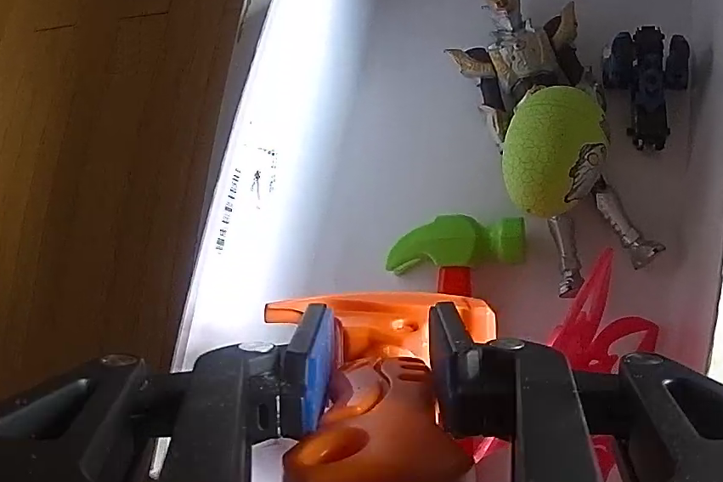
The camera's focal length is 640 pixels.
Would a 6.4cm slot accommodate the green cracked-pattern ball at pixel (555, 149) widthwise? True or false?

true

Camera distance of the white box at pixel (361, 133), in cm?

37.1

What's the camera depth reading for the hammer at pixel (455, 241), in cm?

31.4

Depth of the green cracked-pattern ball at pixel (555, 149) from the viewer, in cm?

27.6

